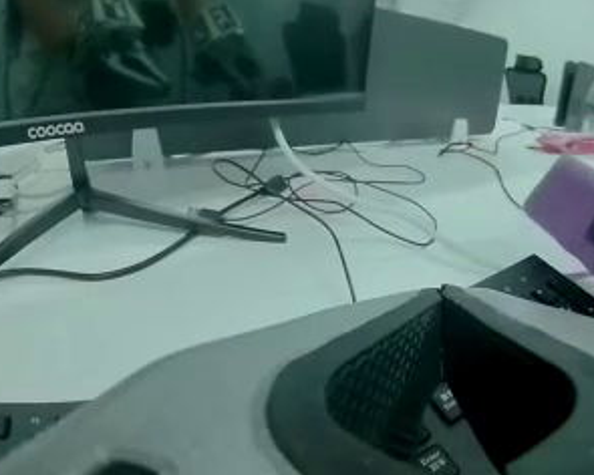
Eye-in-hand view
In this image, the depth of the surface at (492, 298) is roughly 9.3 cm.
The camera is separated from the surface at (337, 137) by 50.8 cm.
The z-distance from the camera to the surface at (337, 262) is 26.8 cm.
